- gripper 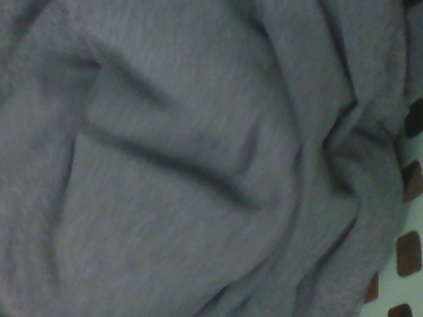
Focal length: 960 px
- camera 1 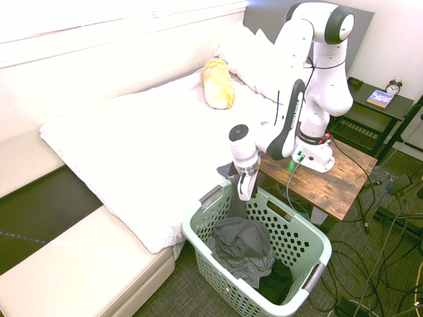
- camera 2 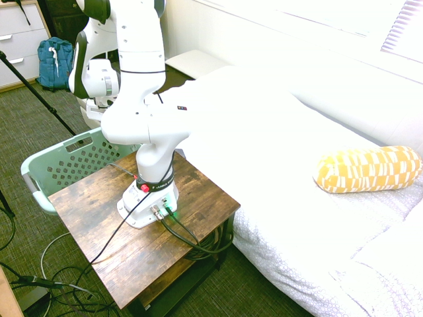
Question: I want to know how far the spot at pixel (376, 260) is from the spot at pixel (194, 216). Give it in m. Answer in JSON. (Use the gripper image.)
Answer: {"result_m": 0.097}

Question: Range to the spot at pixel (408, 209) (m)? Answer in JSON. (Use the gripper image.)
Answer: {"result_m": 0.444}

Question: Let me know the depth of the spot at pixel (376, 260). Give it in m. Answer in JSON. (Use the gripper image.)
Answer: {"result_m": 0.439}

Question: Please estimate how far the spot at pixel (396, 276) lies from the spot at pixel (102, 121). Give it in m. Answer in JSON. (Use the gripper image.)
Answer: {"result_m": 0.152}

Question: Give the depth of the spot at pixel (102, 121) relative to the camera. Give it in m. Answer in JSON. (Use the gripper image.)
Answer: {"result_m": 0.398}

